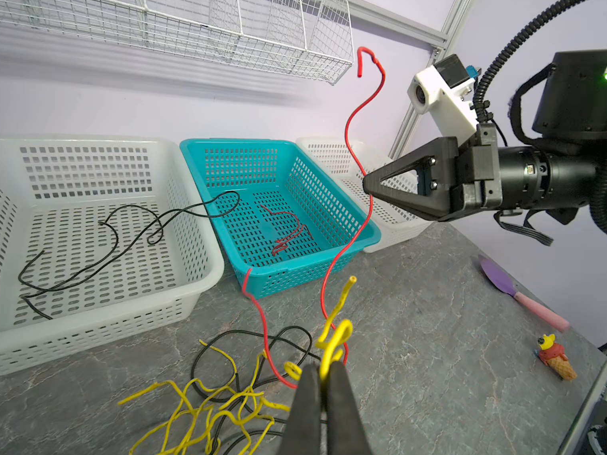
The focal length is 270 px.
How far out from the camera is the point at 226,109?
1.999ft

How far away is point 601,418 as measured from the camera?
405mm

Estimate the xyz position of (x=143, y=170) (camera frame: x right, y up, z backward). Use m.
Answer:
(-0.296, 0.099, -0.519)

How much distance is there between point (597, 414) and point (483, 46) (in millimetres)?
795

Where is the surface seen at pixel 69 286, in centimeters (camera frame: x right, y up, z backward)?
(-31.2, -7.3, -37.7)

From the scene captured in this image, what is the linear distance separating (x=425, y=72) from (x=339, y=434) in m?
0.29

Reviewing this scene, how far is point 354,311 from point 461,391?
0.629 ft

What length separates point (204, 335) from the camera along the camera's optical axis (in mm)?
373

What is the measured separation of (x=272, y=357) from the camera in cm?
37.0

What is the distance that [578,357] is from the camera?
50.1 cm

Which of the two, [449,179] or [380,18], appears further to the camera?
[380,18]

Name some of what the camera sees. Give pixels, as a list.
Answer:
- yellow cable (346, 291)

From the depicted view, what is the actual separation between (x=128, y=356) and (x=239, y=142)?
41.4 cm

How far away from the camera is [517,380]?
0.43 m

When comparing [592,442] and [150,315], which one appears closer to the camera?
[150,315]

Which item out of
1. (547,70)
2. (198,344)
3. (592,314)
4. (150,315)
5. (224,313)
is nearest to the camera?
(547,70)

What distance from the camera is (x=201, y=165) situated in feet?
1.86

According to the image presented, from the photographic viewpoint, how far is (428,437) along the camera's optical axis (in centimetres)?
33.9
